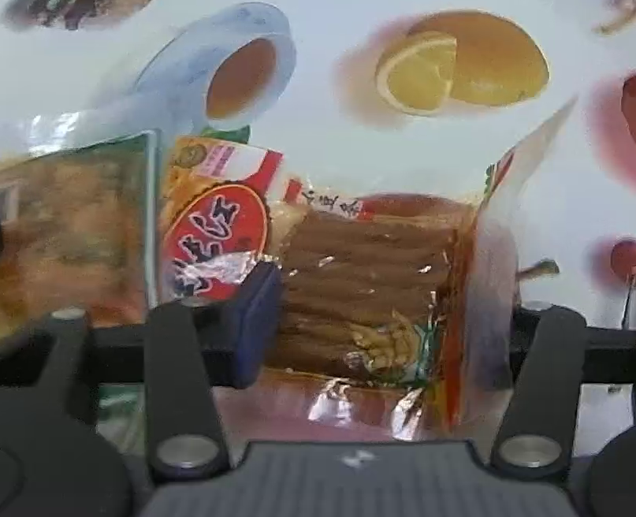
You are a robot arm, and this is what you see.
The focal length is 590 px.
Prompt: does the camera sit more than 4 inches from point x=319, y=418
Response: yes

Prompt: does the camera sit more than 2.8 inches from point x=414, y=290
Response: yes

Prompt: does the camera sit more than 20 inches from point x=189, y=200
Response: no

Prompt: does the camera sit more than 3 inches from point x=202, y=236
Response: yes

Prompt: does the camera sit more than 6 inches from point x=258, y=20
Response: yes

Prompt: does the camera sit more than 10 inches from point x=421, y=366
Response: no

